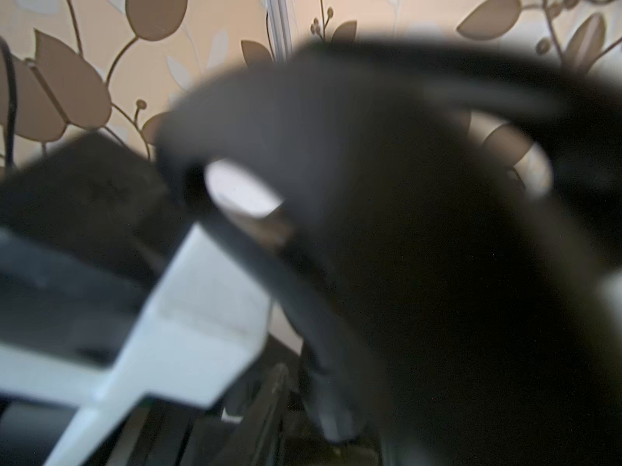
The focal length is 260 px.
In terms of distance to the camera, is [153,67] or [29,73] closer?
[29,73]

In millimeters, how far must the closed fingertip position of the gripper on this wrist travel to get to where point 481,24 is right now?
503

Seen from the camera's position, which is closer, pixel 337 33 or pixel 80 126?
pixel 80 126

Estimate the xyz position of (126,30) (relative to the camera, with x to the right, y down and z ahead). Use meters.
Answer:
(-0.328, -0.337, 0.485)

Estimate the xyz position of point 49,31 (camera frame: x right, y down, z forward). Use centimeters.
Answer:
(-40.4, -29.3, 43.2)

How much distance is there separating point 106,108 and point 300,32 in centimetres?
43.7

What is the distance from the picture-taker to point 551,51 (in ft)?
1.082

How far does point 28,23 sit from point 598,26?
0.787m

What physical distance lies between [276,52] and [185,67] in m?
0.233

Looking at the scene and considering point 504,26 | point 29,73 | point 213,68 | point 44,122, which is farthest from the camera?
point 213,68

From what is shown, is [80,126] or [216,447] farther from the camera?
[80,126]

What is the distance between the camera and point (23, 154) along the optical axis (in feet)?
1.527

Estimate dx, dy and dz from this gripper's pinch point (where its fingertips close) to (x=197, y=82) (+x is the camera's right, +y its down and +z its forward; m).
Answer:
(-0.252, -0.356, 0.488)

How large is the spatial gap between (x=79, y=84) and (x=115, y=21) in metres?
0.120

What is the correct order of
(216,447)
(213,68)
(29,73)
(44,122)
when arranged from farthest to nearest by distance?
(213,68) > (44,122) > (29,73) > (216,447)

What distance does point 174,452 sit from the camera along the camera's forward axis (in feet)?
0.334

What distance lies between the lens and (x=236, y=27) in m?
0.595

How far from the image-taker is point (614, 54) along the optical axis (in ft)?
0.968

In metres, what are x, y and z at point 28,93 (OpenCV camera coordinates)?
(-0.443, -0.206, 0.442)

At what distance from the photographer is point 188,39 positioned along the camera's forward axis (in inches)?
21.50

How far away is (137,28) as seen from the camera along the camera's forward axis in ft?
1.616

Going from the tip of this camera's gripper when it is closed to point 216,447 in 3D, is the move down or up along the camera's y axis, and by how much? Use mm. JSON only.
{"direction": "down", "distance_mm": 35}

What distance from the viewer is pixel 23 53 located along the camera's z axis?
424mm

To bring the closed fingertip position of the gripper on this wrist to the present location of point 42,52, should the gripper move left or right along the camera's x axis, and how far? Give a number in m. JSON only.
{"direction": "left", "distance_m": 0.425}

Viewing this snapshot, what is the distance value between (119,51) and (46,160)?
0.594m

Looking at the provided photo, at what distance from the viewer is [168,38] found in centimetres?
52.5

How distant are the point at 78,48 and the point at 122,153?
1.913ft
